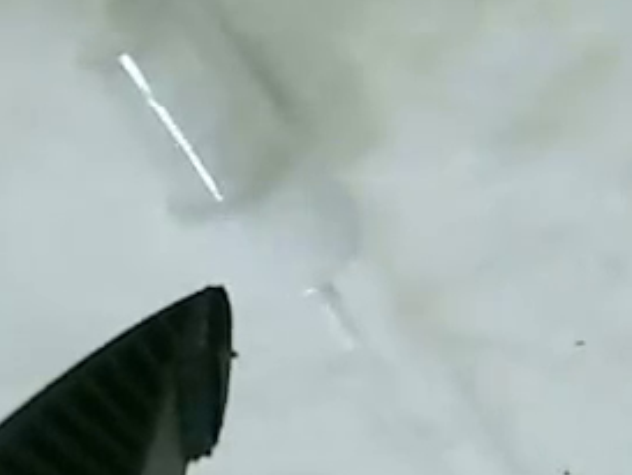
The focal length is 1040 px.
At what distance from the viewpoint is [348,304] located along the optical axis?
0.194 m

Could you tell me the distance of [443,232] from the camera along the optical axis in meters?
0.187

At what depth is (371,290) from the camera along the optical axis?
19.2cm

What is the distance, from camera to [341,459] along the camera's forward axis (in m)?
0.214

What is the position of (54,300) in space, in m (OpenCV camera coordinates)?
(-0.050, 0.012, 0.199)

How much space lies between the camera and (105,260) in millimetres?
194

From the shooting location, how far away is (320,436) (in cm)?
21.0

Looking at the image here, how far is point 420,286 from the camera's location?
19.2cm

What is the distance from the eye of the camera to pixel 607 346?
0.669 ft

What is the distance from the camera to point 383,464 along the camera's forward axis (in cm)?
21.5

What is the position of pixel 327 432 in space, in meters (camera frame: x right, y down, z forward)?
(0.002, 0.039, 0.210)
